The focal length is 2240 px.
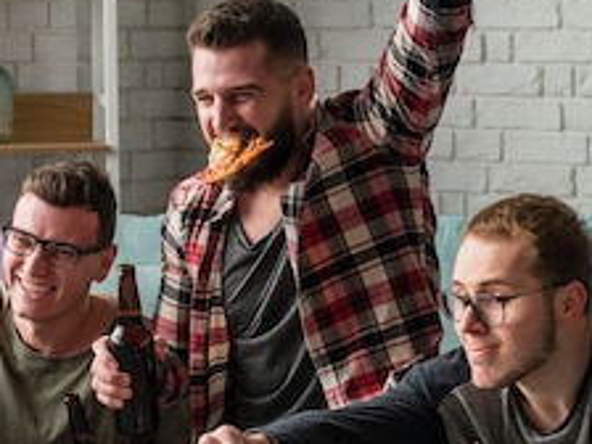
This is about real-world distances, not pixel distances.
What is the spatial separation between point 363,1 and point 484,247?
2.74 meters

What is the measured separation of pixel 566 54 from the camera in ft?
18.7

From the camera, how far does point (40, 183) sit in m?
3.72

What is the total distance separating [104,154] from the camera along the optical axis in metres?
5.49

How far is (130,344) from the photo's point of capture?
368cm

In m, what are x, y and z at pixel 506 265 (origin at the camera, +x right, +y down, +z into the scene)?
(0.31, 0.06, 3.30)

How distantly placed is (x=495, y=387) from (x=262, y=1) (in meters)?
0.77

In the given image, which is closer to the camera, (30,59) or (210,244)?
(210,244)

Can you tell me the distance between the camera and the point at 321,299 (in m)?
3.70

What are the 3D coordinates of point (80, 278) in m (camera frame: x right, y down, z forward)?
(-0.36, 0.10, 3.78)

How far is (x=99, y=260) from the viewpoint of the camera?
379 centimetres

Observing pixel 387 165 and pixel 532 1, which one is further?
pixel 532 1

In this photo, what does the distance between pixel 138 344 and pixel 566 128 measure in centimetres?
228

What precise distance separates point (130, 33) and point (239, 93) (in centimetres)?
251

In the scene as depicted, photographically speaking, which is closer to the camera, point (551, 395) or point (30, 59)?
point (551, 395)

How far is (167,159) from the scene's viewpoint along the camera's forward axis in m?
6.27

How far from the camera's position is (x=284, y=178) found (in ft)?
12.4

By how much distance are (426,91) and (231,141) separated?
1.09 ft

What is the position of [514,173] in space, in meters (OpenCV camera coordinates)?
(0.56, -0.13, 5.82)

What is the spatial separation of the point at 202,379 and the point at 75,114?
71.9 inches

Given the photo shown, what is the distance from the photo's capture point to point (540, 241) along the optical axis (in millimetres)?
3309
